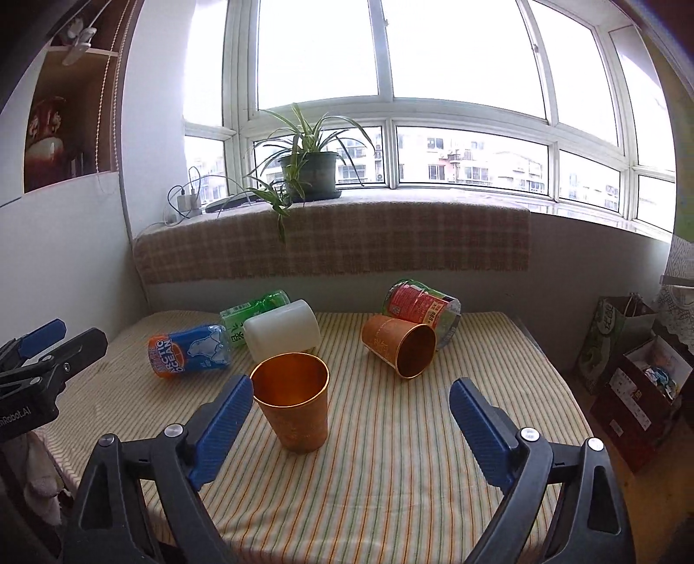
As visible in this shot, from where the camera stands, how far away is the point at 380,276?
511 millimetres

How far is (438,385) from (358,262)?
10.90 inches

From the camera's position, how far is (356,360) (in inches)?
14.57

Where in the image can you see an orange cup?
(294, 404)

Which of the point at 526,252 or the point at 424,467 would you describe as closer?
the point at 424,467

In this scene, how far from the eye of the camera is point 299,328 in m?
0.357

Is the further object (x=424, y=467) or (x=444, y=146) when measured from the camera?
(x=444, y=146)

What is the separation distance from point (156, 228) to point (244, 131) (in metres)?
0.779

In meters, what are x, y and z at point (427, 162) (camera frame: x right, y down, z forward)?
(0.366, -0.653, 1.093)

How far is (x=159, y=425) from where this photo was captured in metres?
0.248

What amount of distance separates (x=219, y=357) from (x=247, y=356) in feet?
0.191

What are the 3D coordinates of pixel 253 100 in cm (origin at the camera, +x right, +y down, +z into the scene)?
(-45.6, -96.3, 94.5)

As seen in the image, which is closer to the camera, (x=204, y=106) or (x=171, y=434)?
(x=171, y=434)

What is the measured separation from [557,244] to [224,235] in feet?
2.328

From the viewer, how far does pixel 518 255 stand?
45.3 centimetres

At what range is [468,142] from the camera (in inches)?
40.12

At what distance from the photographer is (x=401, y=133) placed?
1039 millimetres

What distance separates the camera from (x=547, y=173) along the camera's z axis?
1.009m
